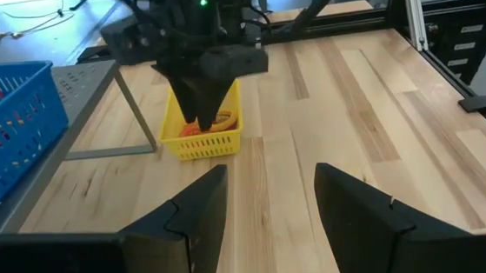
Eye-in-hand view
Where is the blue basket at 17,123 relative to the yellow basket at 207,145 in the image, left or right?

left

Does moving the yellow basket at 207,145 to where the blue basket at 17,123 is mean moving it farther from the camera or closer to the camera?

closer

